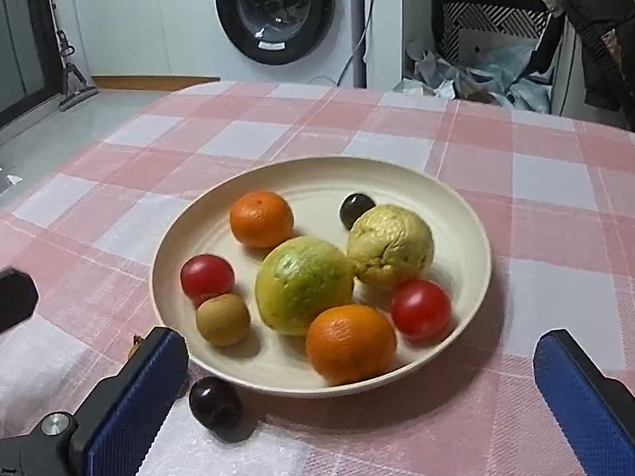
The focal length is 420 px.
Input: If the image were flipped top-to-bottom, would the orange at pixel (350,342) lie to the right or left of the small red tomato at pixel (205,274)?
Output: Right
Input: Which piece, right or left, would the small red tomato at pixel (205,274) land in if the picture were sliced top to bottom at a point between the orange at pixel (350,342) and the small red tomato at pixel (205,274)?
Output: Left
